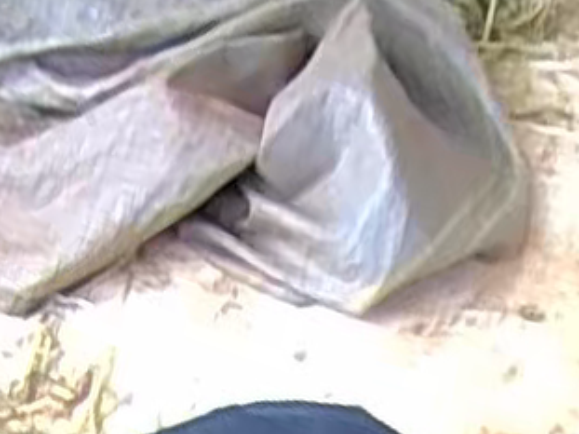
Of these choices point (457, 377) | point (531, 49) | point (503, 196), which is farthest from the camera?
point (531, 49)

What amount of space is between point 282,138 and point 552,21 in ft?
1.524

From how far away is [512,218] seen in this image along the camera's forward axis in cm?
122.4

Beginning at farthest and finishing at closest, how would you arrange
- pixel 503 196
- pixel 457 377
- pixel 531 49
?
pixel 531 49, pixel 503 196, pixel 457 377

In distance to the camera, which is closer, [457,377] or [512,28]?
[457,377]

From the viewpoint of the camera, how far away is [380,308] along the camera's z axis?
110.7 cm

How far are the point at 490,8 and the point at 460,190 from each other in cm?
37.0

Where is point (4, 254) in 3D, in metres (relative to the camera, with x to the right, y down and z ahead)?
(-0.254, 0.033, 1.179)

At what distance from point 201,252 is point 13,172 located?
0.199 metres

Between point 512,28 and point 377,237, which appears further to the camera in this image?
point 512,28

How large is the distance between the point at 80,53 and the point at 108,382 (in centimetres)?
39.0

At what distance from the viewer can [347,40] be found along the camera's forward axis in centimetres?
123.6

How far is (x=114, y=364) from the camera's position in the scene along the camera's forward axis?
1.104 m

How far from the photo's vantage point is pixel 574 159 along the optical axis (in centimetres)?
127.0

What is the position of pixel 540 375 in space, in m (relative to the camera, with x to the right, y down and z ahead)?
(0.200, 0.127, 1.081)

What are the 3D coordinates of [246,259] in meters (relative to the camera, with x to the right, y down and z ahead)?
(-0.037, 0.037, 1.161)

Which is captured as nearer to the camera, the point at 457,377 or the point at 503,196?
the point at 457,377

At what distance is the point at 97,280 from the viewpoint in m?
1.178

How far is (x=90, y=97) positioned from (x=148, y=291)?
0.218 m

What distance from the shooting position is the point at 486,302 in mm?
1152

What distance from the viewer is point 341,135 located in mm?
1135

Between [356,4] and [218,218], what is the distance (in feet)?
0.827

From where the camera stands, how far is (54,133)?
1257mm
